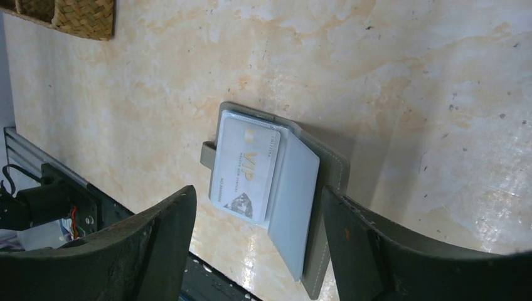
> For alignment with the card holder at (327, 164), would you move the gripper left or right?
Right.
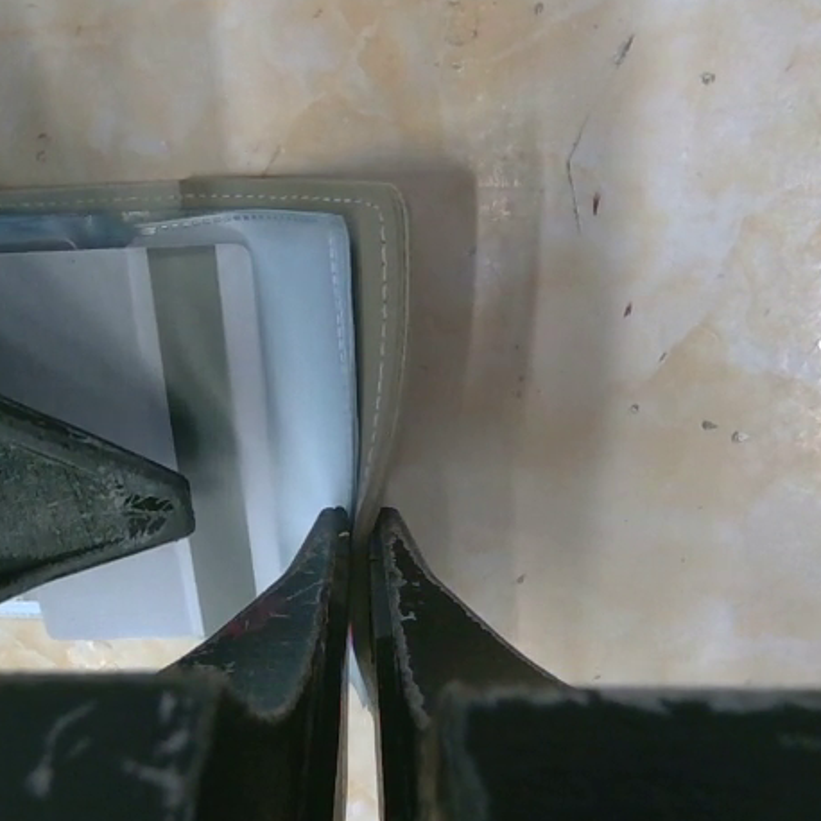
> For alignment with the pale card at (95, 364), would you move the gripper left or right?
Left.
